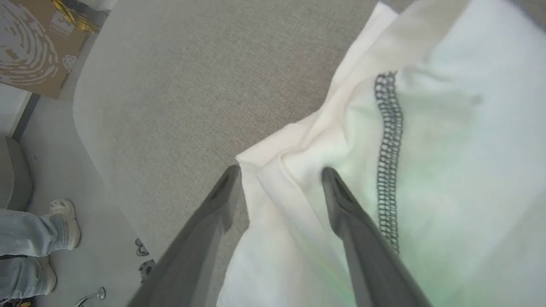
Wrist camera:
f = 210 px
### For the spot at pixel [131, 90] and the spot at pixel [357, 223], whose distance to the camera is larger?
spot at pixel [131, 90]

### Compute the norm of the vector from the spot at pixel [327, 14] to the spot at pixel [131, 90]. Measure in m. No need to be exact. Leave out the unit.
0.24

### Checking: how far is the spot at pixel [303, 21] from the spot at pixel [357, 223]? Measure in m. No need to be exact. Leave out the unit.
0.15

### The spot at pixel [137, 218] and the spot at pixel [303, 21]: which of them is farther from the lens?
spot at pixel [137, 218]

